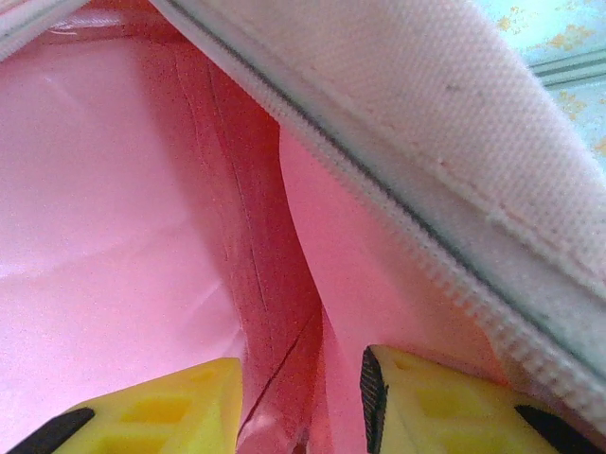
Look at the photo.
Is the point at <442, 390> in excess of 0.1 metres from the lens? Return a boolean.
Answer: false
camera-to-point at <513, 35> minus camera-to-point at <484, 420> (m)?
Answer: It's 0.467 metres farther away.
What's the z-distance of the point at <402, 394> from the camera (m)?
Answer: It's 0.067 metres away.
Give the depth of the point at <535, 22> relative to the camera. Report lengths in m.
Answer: 0.499 metres from the camera.
